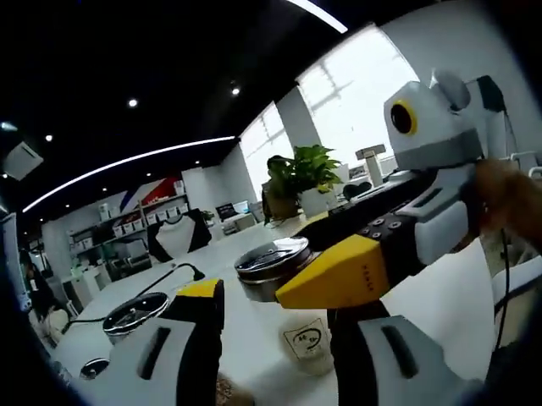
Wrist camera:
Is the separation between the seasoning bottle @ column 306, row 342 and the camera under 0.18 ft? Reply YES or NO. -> NO
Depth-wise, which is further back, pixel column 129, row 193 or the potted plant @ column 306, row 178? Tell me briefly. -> Pixel column 129, row 193 is the farther one.
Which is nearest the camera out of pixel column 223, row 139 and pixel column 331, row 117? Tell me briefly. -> I'd say pixel column 331, row 117.
